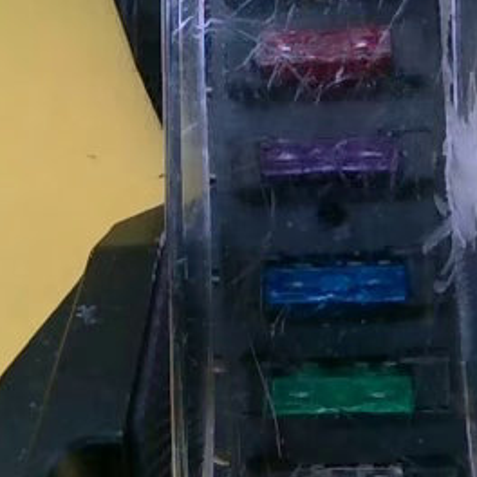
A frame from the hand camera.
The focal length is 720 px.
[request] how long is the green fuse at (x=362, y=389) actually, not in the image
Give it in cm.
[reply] 1.6 cm.
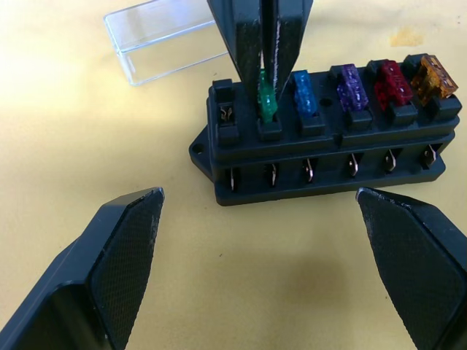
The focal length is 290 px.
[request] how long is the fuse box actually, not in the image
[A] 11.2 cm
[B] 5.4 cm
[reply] A
